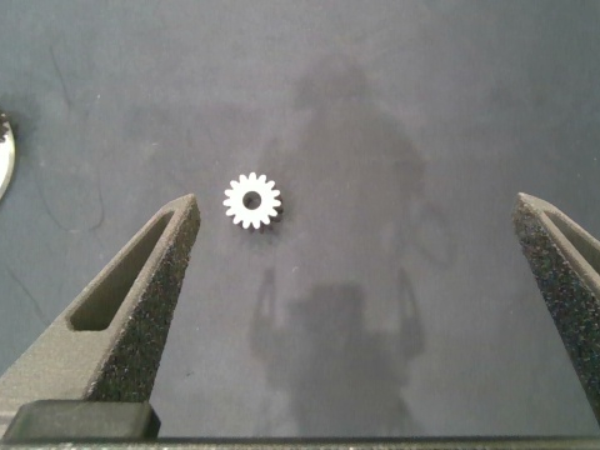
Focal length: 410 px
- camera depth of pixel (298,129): 33.6 centimeters
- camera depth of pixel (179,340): 31.7 centimeters
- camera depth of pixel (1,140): 32.8 centimeters
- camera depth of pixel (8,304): 32.5 centimeters
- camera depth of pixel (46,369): 7.1 centimeters
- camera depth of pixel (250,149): 33.5 centimeters
